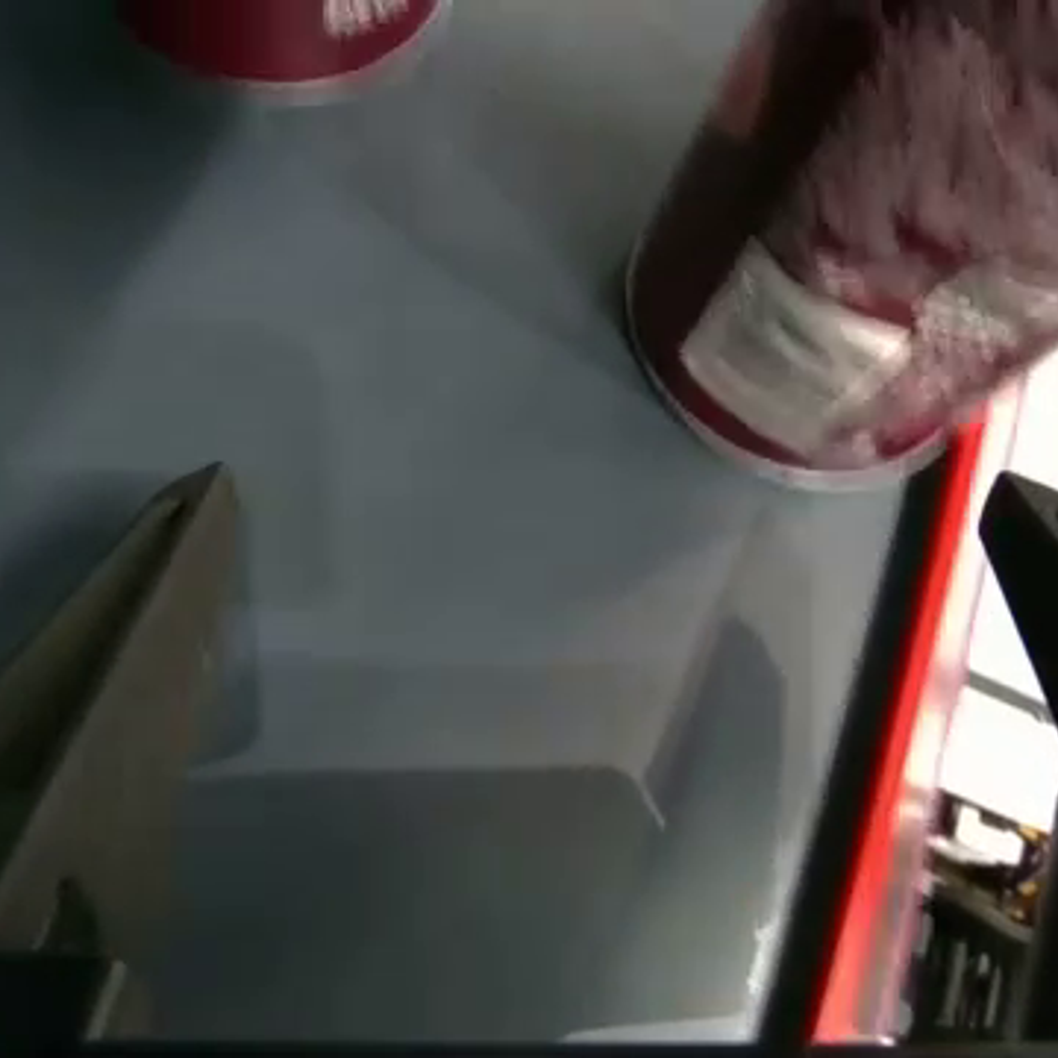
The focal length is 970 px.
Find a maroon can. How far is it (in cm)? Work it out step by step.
Position in the image: (295, 48)
Opposite edges: (160, 51), (418, 51)
Size in the image = 418 - 160 = 258 px
True size ~ 4.6 cm
Depth = focal length * true size / size in the image = 970 * 4.6 / 258 = 17.3 cm
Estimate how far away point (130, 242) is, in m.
0.16
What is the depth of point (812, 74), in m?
0.11
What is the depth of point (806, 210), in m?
0.12
